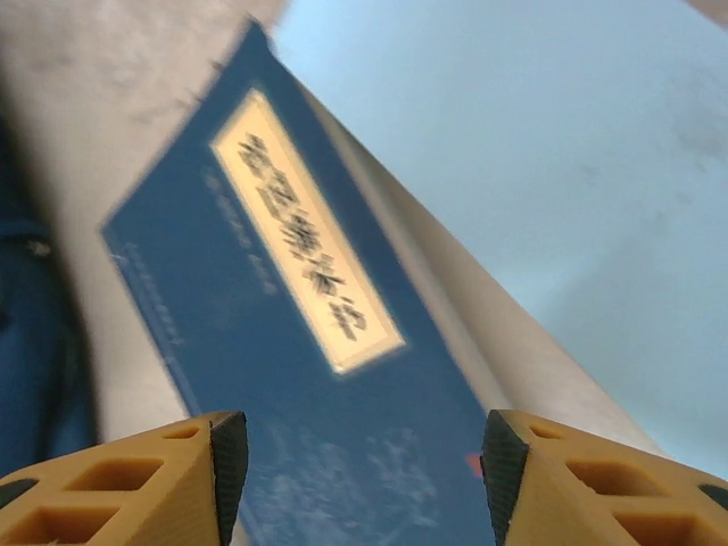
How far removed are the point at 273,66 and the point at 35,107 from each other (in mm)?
168

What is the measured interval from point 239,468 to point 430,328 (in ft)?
0.21

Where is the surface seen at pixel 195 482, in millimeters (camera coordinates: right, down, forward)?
(-26, 34, 70)

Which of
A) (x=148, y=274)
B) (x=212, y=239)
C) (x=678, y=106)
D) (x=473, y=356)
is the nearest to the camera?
(x=678, y=106)

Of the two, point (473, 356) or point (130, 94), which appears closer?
point (473, 356)

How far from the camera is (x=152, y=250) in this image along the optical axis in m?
0.19

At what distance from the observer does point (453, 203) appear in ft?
0.36

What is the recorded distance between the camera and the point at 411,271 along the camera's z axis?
0.14 meters

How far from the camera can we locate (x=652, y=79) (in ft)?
0.28

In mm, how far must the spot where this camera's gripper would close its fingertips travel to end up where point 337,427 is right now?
63

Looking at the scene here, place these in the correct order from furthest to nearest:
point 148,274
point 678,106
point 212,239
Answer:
point 148,274 > point 212,239 > point 678,106

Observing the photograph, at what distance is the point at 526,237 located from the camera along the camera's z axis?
102mm

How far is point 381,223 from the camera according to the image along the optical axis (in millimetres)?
134

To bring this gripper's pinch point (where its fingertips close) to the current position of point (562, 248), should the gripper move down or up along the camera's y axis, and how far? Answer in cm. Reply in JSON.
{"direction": "up", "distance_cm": 3.9}

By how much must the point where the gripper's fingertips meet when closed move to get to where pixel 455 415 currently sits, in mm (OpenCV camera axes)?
(27, 8, 36)

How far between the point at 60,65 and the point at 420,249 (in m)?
0.20

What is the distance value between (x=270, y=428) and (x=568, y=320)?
11.8 centimetres

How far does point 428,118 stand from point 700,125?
5.5cm

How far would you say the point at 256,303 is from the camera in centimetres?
16.3

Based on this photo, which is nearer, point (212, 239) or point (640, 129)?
point (640, 129)

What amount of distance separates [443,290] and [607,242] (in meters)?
0.05

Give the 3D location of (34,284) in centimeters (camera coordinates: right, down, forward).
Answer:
(-16.0, 0.7, 21.7)

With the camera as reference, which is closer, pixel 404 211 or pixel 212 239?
pixel 404 211

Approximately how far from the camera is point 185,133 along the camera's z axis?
16.9cm

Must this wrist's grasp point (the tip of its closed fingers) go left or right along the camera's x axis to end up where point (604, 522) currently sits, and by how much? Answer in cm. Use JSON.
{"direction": "right", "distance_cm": 2.9}

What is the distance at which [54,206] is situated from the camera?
0.24 meters

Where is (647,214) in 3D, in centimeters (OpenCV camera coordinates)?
(5.8, -1.1, 8.9)
